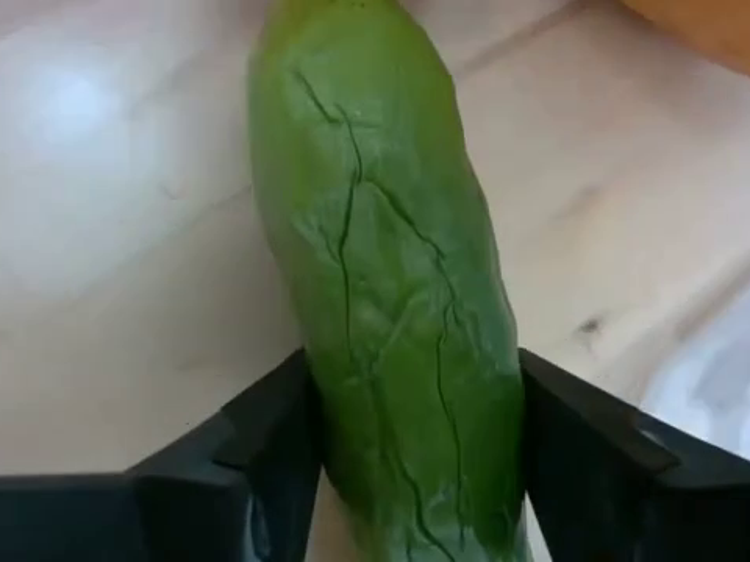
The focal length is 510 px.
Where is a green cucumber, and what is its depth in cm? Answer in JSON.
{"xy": [369, 192], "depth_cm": 7.5}
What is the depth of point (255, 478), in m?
0.060
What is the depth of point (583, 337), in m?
0.139
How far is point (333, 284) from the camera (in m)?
0.079
